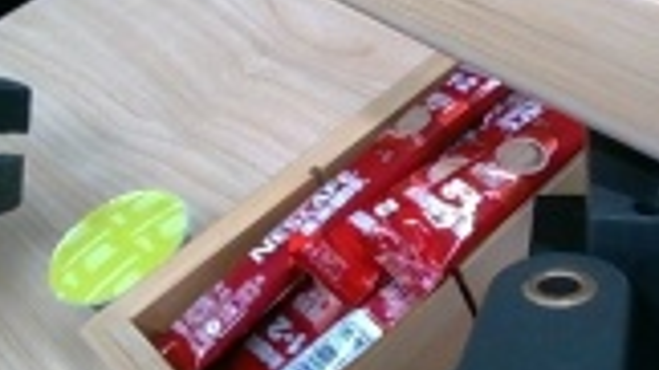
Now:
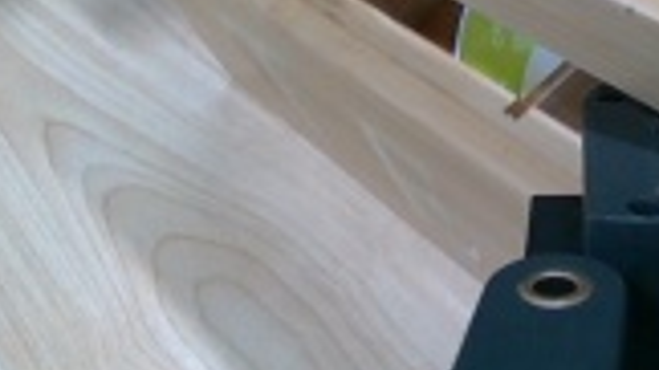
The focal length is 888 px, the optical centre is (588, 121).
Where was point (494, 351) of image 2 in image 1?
on the gripper
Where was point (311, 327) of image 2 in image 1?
out of view
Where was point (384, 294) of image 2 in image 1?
out of view
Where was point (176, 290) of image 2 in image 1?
out of view
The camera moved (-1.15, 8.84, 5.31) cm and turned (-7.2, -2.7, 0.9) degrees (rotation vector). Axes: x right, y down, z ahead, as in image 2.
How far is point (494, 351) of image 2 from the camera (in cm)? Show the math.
Match in image 1: it moves with the camera, so can't triangulate
Depth ≈ 6.4 cm
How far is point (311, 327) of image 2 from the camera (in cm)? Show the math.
Match in image 1: out of view, so can't triangulate
Depth ≈ 20.6 cm
